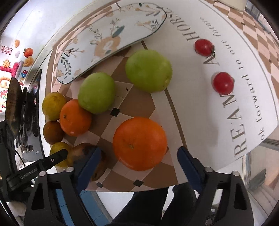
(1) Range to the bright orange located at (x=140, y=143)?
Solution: Roughly 109 mm.
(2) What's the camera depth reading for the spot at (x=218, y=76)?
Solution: Roughly 104 mm.
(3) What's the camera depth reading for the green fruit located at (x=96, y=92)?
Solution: Roughly 126 mm.
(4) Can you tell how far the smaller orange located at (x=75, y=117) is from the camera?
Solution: Roughly 142 mm.
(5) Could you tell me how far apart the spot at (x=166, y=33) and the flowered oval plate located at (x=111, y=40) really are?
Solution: Roughly 108 mm.
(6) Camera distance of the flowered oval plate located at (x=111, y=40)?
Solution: Roughly 170 mm.
